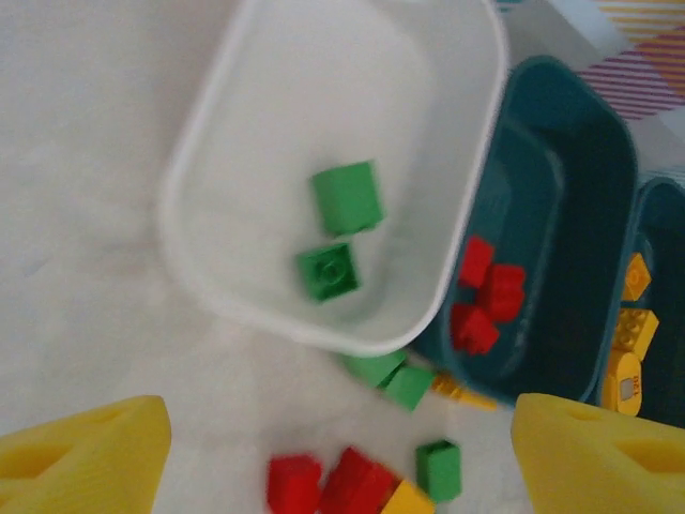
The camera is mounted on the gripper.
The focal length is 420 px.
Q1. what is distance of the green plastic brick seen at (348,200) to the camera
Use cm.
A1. 25.5

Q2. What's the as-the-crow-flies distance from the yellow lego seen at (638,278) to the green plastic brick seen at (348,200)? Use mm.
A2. 303

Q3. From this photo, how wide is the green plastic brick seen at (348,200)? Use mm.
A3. 38

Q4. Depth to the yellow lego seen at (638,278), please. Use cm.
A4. 38.2

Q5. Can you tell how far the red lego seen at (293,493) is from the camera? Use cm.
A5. 24.1

